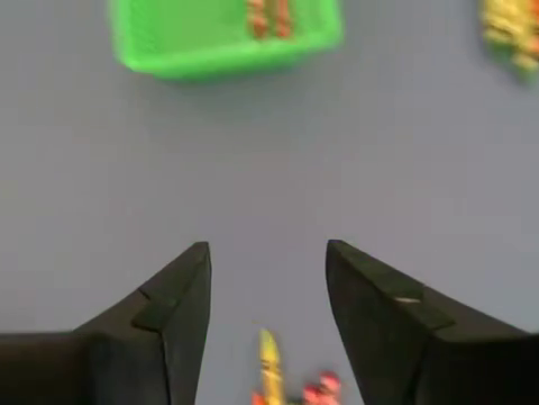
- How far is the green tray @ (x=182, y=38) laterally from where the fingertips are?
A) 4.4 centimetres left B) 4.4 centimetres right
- A) 4.4 centimetres left
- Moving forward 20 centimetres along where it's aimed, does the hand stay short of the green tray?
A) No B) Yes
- A) No
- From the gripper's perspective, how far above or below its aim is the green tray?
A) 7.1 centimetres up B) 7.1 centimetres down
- A) 7.1 centimetres up
